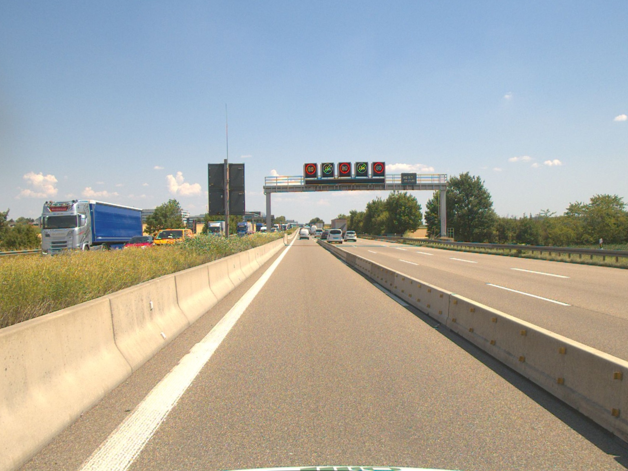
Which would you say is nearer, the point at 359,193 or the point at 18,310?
the point at 18,310

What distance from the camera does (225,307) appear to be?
13.1 metres

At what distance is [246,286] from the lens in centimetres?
1812

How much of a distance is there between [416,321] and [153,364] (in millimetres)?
5350

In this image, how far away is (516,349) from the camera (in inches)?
285

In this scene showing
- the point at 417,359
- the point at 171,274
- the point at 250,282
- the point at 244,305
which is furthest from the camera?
the point at 250,282

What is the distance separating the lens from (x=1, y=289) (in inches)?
231

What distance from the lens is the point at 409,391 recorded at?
6232mm

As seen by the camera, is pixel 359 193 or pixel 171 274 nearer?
pixel 171 274

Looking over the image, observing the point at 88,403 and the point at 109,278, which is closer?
the point at 88,403

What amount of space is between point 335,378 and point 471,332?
3186mm

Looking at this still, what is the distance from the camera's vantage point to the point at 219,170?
3166cm

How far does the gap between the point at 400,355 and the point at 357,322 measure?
2.86 meters

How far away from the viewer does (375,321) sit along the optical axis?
36.6 feet

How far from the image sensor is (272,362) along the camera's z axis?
754cm

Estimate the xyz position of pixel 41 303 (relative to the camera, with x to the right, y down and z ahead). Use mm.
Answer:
(-2695, 638, 6289)

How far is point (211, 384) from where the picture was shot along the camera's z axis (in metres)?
6.49

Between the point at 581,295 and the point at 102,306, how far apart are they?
13.5 meters

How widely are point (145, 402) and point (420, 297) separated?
7977 millimetres

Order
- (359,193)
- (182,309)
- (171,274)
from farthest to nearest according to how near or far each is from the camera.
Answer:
(359,193) → (171,274) → (182,309)

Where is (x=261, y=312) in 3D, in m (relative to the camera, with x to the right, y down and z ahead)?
(-1.03, 1.42, 12.38)

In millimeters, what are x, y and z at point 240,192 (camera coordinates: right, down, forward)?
(-3671, -2025, 31763)

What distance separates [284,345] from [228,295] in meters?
6.99
